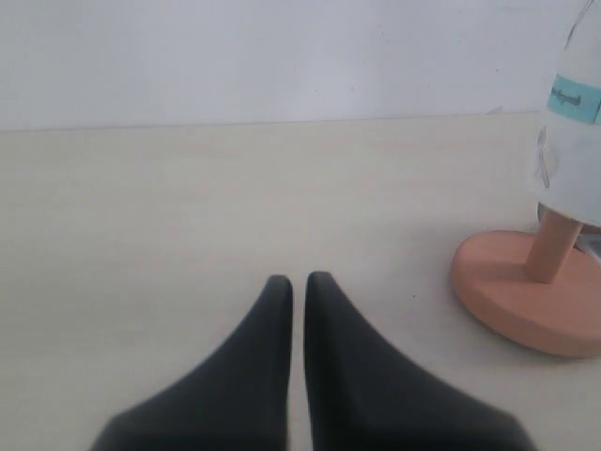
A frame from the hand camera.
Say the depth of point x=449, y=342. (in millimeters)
327 mm
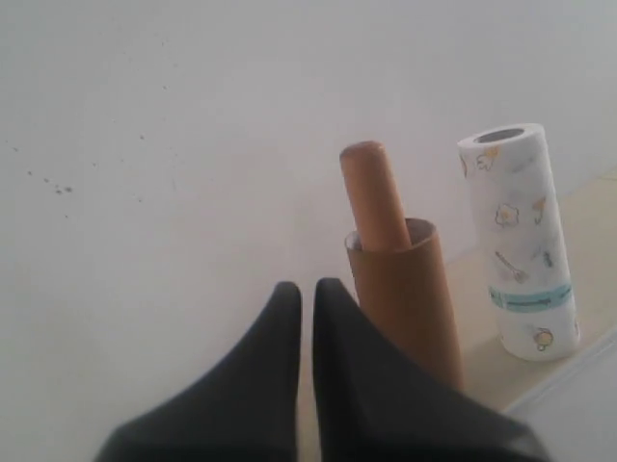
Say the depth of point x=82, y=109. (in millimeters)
488 mm
